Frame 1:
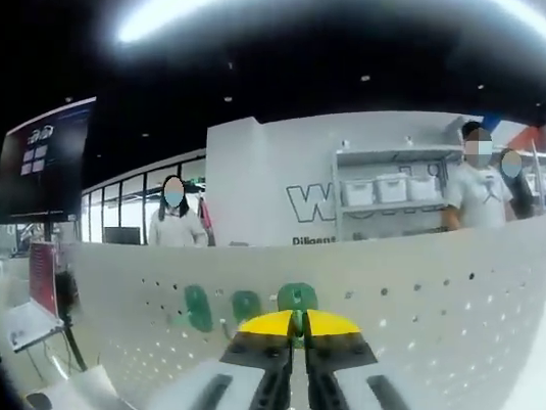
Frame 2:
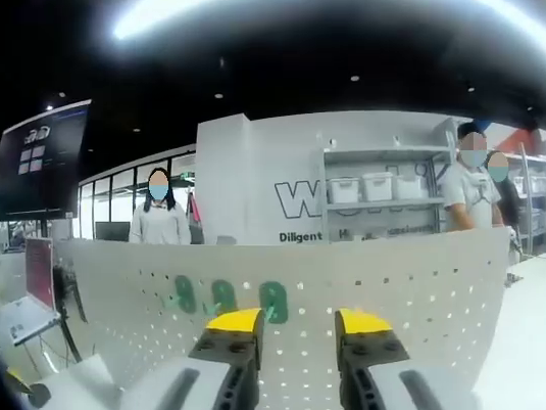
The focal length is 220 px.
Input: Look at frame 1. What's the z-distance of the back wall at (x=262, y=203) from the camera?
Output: I'd estimate 266.2 cm.
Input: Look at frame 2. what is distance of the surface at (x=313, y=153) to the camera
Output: Estimated at 265.1 cm.
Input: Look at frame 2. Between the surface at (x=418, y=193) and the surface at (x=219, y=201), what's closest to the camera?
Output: I'd say the surface at (x=418, y=193).
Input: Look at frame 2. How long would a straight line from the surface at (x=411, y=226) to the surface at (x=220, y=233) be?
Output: approx 239.9 cm
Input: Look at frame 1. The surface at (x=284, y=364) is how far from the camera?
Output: The surface at (x=284, y=364) sits about 5.7 cm away.
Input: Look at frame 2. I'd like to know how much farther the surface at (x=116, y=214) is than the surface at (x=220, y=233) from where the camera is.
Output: Approximately 145.6 cm.
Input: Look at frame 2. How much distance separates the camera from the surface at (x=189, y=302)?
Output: Roughly 21.0 cm.
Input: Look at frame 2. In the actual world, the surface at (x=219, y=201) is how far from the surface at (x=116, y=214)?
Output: Somewhere around 336.8 cm.
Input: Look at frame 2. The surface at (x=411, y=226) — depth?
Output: Roughly 224.5 cm from the viewpoint.
